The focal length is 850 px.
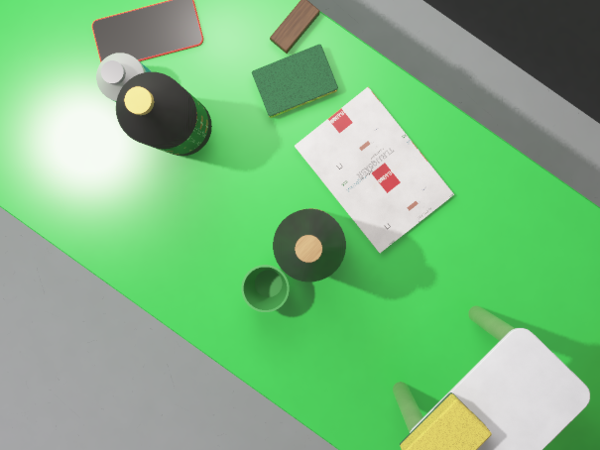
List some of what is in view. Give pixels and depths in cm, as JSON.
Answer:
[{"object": "bottle", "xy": [163, 114], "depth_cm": 98.3}, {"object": "book", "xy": [374, 169], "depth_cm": 123.8}, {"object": "block", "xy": [295, 25], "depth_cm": 122.3}, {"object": "sponge", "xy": [444, 439], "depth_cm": 96.2}]

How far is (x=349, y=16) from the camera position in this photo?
2.01m

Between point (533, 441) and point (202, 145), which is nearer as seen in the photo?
point (533, 441)

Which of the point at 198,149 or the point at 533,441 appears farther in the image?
the point at 198,149

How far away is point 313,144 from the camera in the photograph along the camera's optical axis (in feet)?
4.07

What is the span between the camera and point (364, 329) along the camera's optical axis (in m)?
1.25

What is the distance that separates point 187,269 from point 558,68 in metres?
1.00

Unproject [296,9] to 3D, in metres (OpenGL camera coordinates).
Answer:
(-0.006, 0.310, -1.222)

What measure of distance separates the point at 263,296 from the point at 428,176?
0.30m

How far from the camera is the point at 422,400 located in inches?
49.42

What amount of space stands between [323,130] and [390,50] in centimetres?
83.9

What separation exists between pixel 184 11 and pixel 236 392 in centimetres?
106.8

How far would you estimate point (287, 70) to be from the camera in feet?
4.00

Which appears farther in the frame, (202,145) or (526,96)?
(526,96)

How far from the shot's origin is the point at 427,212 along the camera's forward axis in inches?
48.73

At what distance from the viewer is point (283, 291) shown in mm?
1217

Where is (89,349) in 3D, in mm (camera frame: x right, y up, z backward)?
(-507, -300, -2042)

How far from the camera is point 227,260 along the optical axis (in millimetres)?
1257
